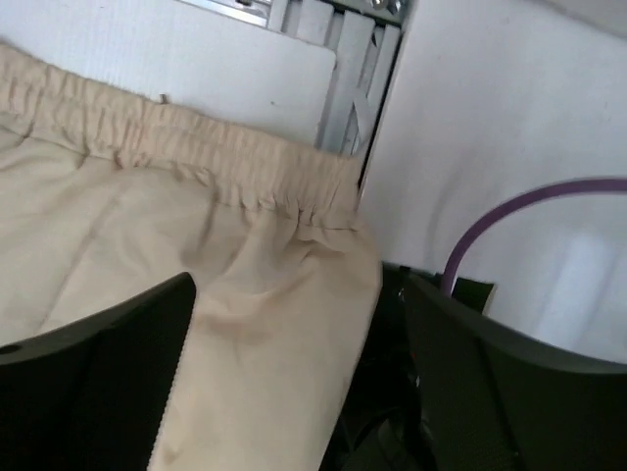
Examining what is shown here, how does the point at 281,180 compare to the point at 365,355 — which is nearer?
the point at 281,180

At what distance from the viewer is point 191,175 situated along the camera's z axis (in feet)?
0.810

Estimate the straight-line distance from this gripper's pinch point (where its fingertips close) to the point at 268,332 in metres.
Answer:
0.114

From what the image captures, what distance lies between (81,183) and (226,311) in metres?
0.121

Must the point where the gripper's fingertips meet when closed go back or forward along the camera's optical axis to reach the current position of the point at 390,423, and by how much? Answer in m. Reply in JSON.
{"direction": "forward", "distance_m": 0.039}

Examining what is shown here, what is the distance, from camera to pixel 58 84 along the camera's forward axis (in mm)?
223

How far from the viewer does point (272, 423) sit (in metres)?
0.258

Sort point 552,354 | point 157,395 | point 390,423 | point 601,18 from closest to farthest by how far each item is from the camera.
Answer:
point 552,354, point 157,395, point 390,423, point 601,18

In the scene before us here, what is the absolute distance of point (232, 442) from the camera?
25.7 cm

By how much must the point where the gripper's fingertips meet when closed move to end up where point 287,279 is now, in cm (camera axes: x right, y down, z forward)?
(-1.1, 0.8, 10.1)

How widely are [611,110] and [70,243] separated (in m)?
0.385

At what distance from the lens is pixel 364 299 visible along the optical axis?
27.4 centimetres

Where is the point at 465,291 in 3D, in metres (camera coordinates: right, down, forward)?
(0.117, 0.039, 0.296)

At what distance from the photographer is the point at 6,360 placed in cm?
6.8

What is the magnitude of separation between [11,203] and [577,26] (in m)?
0.386

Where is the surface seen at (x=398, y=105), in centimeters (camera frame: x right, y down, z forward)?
(5.5, -8.9, 25.1)

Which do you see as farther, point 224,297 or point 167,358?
point 224,297

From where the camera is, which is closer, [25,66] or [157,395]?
[157,395]

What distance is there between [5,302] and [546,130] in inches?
14.99

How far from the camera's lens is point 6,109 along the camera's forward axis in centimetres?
22.2

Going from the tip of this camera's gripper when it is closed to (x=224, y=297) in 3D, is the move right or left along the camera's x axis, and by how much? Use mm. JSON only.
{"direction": "left", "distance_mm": 51}

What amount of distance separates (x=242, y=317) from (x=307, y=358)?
0.051 m

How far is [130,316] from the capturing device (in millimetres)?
100

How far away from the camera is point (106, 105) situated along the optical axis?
0.230m

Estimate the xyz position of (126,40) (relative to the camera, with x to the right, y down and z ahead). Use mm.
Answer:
(-110, -118, 223)

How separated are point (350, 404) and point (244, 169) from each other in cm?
17.5

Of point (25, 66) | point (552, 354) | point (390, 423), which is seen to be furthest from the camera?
point (25, 66)
